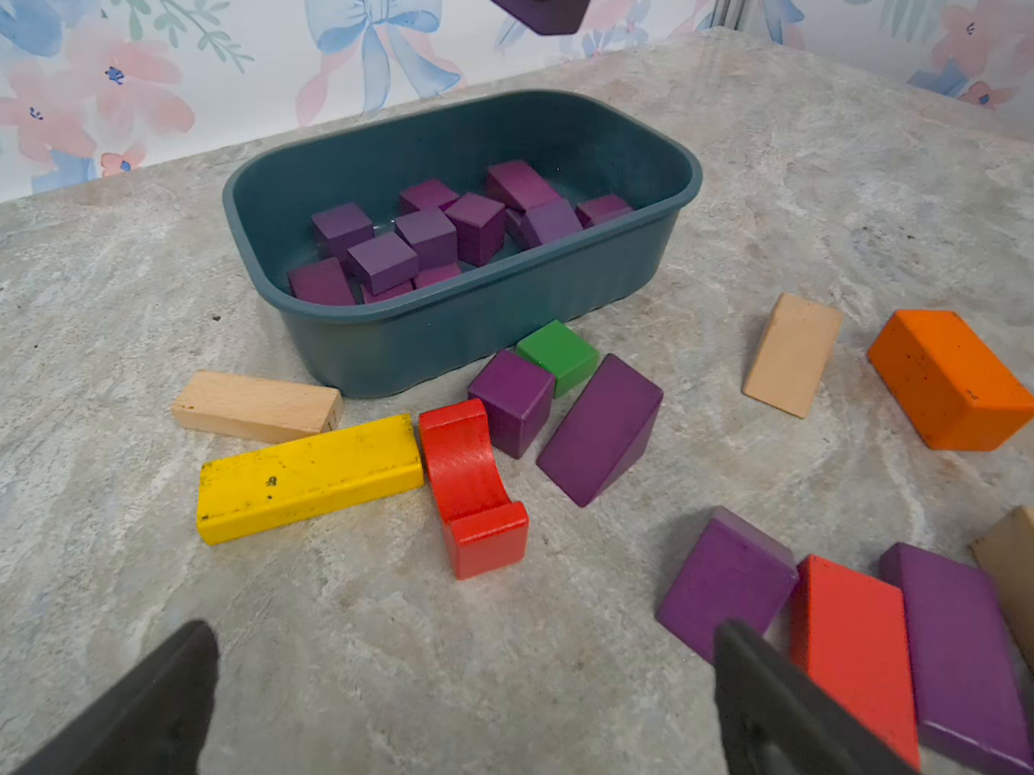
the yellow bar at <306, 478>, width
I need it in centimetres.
Something like 3.1 cm.

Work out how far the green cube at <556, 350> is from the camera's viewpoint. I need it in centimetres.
I'd say 25.7 cm.

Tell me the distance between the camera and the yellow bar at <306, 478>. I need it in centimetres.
Depth: 21.1 cm.

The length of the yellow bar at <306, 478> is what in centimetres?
Best guess, 8.9 cm.

